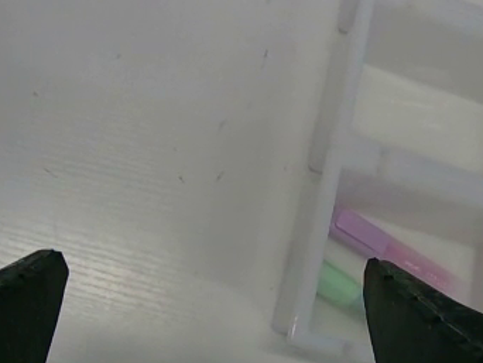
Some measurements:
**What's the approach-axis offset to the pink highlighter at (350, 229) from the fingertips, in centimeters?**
15.2 centimeters

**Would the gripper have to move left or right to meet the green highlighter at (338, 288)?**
right

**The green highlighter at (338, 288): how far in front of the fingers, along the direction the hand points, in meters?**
0.116 meters

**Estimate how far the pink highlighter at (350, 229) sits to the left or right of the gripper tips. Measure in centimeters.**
right 8.7 centimeters

